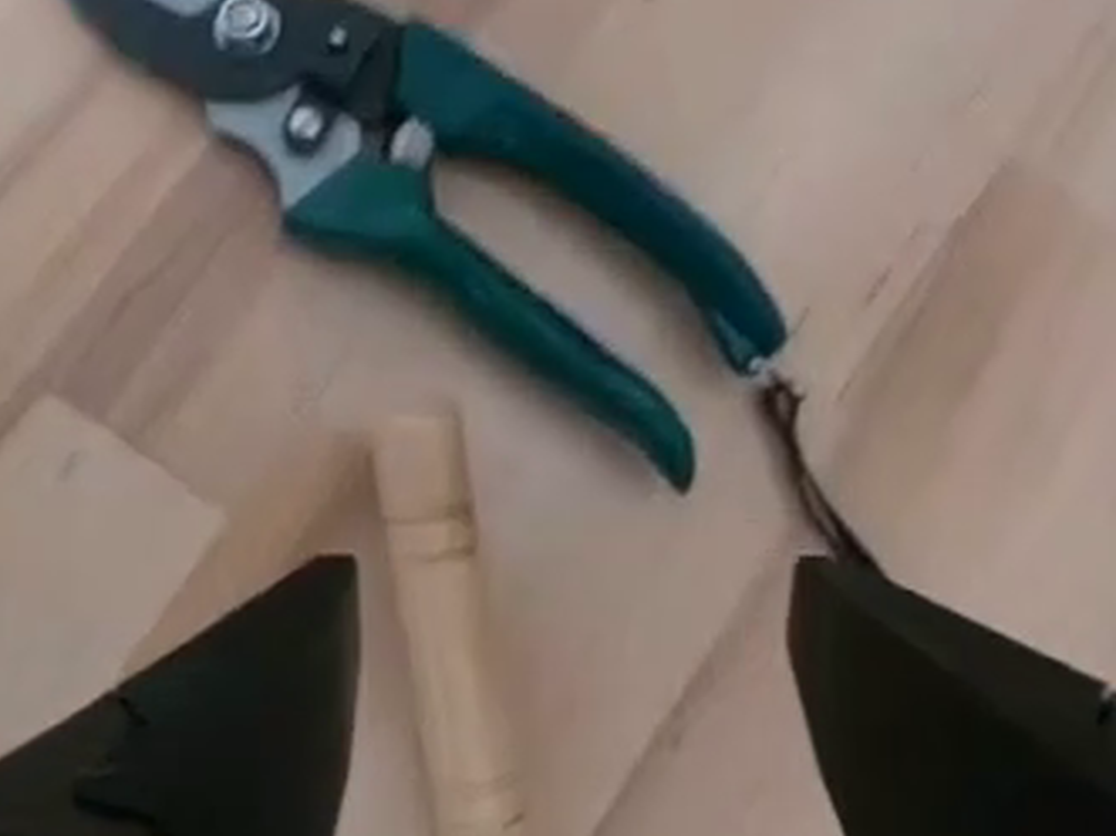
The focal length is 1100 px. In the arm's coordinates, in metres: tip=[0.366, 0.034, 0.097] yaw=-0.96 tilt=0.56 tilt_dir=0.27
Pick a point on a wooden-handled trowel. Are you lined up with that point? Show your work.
Wooden-handled trowel: at (450, 665)
Where the gripper would land: (446, 617)
Error right in the picture ~ 0.000 m
Error up in the picture ~ -0.009 m
Picture right, in the arm's axes = (cos(yaw), sin(yaw)) = (cos(-0.96), sin(-0.96)) = (0.574, -0.819)
Picture up, in the arm's axes = (-sin(yaw), cos(yaw)) = (0.819, 0.574)
Move = error right * picture right + error up * picture up = 0.000 * (0.574, -0.819) + (-0.009) * (0.819, 0.574) = (-0.007, -0.005) m
Goal = tip + move = (0.366, 0.034) + (-0.007, -0.005) = (0.359, 0.029) m
Distance to move = sqrt((-0.007)**2 + (-0.005)**2) = 0.009 m
Lined up (within 0.02 m)? 0.009 < 0.02, so yes
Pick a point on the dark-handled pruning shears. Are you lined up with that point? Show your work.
Dark-handled pruning shears: at (413, 160)
Where the gripper would land: (446, 617)
Error right in the picture ~ -0.006 m
Error up in the picture ~ 0.086 m
Picture right, in the arm's axes = (cos(yaw), sin(yaw)) = (cos(-0.96), sin(-0.96)) = (0.574, -0.819)
Picture up, in the arm's axes = (-sin(yaw), cos(yaw)) = (0.819, 0.574)
Move = error right * picture right + error up * picture up = -0.006 * (0.574, -0.819) + 0.086 * (0.819, 0.574) = (0.067, 0.054) m
Goal = tip + move = (0.366, 0.034) + (0.067, 0.054) = (0.433, 0.088) m
Distance to move = sqrt(0.067**2 + 0.054**2) = 0.086 m
Lined up (within 0.02 m)? 0.086 >= 0.02, so no
